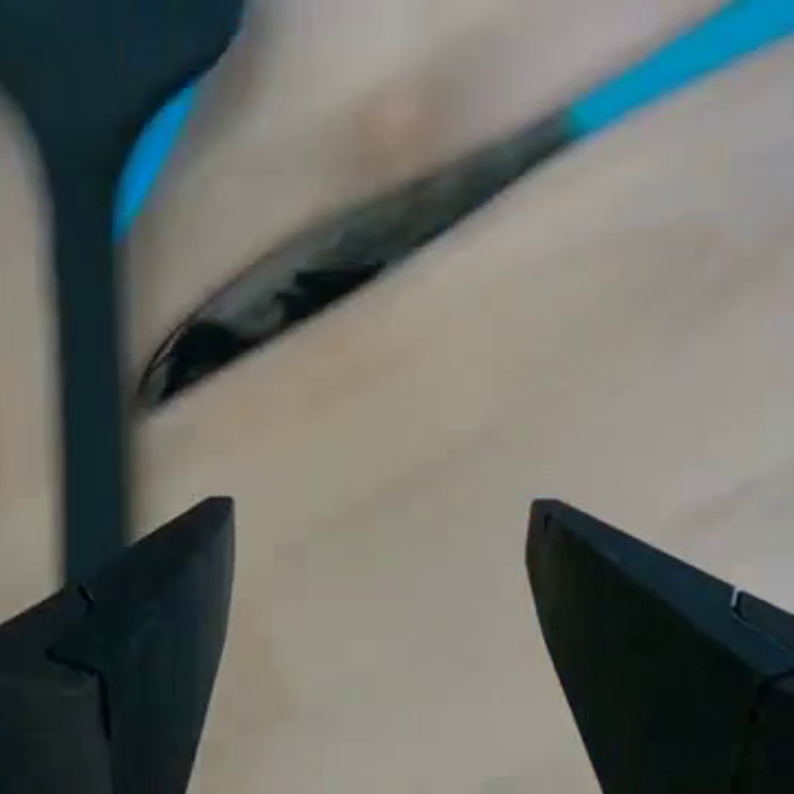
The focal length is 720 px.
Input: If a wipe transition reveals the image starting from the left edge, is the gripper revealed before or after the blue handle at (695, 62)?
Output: before
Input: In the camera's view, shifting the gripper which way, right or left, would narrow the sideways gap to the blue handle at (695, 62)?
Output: right
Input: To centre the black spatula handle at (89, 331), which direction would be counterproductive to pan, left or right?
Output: right
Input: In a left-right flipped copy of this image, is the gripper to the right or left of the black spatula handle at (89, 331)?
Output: left
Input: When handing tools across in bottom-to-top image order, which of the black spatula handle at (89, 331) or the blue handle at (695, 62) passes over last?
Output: the blue handle
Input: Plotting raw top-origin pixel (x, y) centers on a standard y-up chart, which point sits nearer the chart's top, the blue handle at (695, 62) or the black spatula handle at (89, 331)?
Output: the black spatula handle
